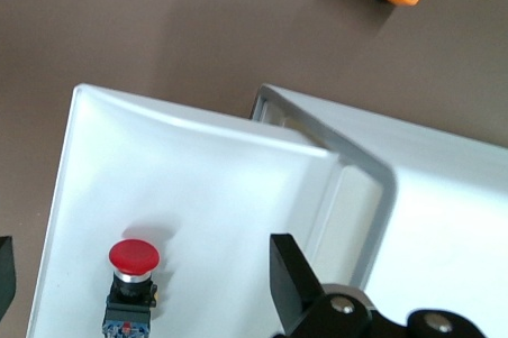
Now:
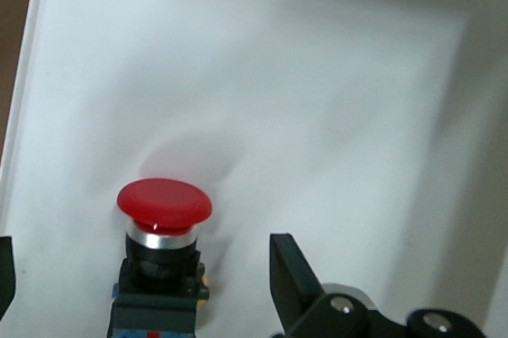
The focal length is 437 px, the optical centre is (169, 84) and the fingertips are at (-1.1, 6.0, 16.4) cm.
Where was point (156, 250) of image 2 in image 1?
[128, 283]
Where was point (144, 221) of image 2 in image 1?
[122, 269]
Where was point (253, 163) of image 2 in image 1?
[186, 231]
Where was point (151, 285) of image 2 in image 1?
[125, 299]
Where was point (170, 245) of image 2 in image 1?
[135, 280]
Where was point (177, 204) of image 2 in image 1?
[140, 260]
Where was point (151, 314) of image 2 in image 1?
[125, 314]
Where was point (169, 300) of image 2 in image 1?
[135, 307]
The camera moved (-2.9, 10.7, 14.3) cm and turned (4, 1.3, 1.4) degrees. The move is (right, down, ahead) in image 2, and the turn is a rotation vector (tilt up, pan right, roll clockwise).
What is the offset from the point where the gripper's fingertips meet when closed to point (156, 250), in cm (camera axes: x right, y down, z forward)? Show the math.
In image 1: (128, 283)
Lens distortion: small
Corrected for the turn = (128, 283) rotated by (-4, -1.3, -1.4) degrees = (122, 323)
Parallax in y = 323 − 250 = 73 px
Pixels from centre = 323 − 84 = 239 px
Depth = (focal length × move down − pixels from centre × move ahead) ÷ parallax = (437 × 10.7 − 239 × 14.3) ÷ 73 = (4675.9 − 3417.7) ÷ 73 = 1258.2 ÷ 73 = 17.2 cm
Right of the camera = (x − centre x) × depth ÷ focal length = (156 − 169) × 17.2 ÷ 437 = -0.5 cm
Down from the camera = (y − centre y) × depth ÷ focal length = (250 − 84) × 17.2 ÷ 437 = 6.5 cm
Offset = (right, down, depth) − fingertips = (-0.5, 6.5, 17.2) − (-1.1, 6.0, 16.4) = (0.6, 0.5, 0.8) cm
Would closing now pinch that exact spot? maybe
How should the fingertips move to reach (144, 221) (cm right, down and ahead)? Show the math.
In image 1: (122, 269)
Lens distortion: small
Corrected for the turn = (122, 269) rotated by (-4, -1.3, -1.4) degrees = (115, 308)
Parallax in y = 308 − 221 = 87 px
Pixels from centre = 308 − 84 = 224 px
Depth = (focal length × move down − pixels from centre × move ahead) ÷ parallax = (437 × 10.7 − 224 × 14.3) ÷ 87 = (4675.9 − 3203.2) ÷ 87 = 1472.7 ÷ 87 = 16.9 cm
Right of the camera = (x − centre x) × depth ÷ focal length = (144 − 169) × 16.9 ÷ 437 = -1.0 cm
Down from the camera = (y − centre y) × depth ÷ focal length = (221 − 84) × 16.9 ÷ 437 = 5.3 cm
Offset = (right, down, depth) − fingertips = (-1.0, 5.3, 16.9) − (-1.1, 6.0, 16.4) = (0.1, -0.7, 0.5) cm
Would closing now pinch that exact spot? maybe
